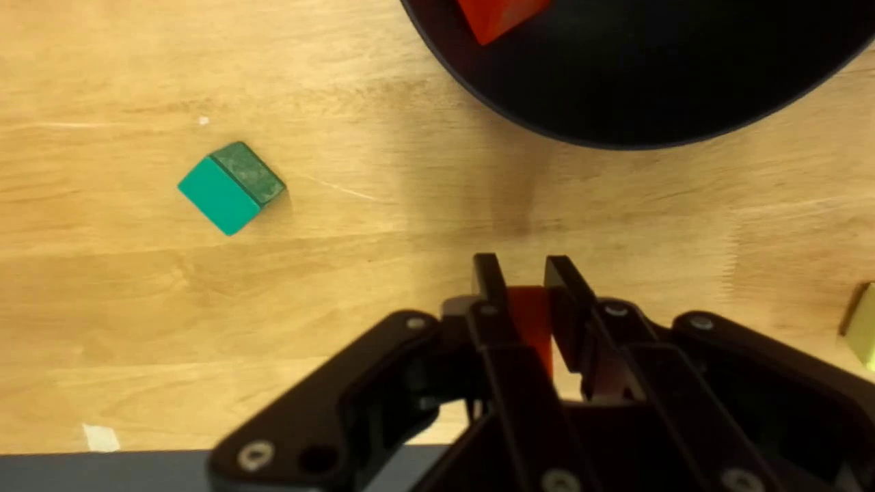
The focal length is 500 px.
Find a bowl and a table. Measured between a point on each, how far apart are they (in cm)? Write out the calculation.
Bowl: pixel (643, 109), depth ≈ 18.3 cm
Table: pixel (327, 308), depth ≈ 28.6 cm
Offset across the image ≈ 16.2 cm
Depth offset = 28.6 - 18.3 = 10.3 cm
Straight-line distance = √(offset across the image² + depth offset²) = √(16.2² + 10.3²) = 19.2 cm
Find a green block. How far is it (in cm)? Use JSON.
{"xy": [230, 188], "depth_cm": 22.4}
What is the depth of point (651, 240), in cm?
25.3
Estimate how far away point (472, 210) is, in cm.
25.5
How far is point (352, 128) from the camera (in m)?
0.243
